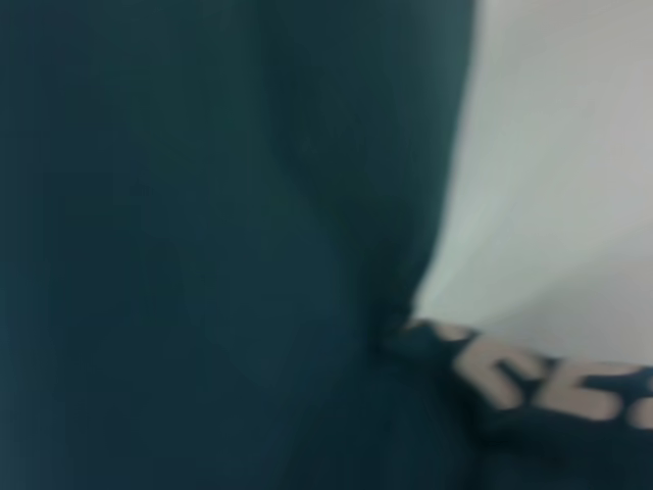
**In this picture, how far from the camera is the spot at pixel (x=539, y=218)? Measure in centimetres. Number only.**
37.2

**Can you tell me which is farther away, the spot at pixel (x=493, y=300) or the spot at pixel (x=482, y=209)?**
spot at pixel (x=482, y=209)

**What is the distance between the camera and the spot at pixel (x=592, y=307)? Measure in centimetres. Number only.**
30.0

